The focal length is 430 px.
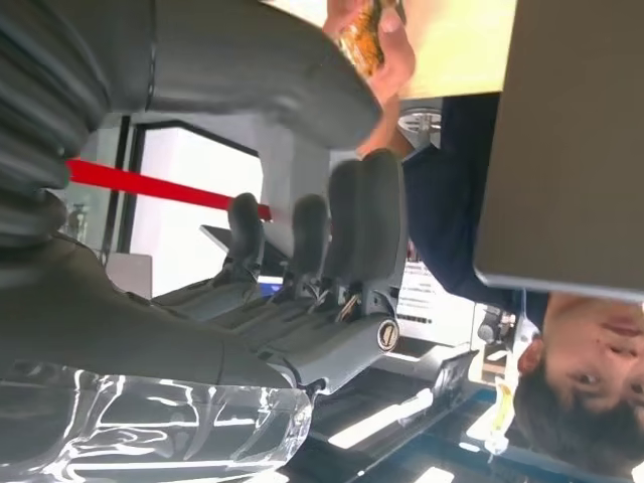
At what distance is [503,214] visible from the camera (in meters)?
0.129

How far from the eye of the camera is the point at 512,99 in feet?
0.472

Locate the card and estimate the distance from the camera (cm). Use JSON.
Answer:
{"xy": [368, 41], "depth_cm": 35.2}

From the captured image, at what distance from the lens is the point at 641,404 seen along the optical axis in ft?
1.405

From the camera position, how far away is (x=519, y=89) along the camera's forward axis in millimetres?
144

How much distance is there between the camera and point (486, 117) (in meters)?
0.664

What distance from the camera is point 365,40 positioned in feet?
1.155
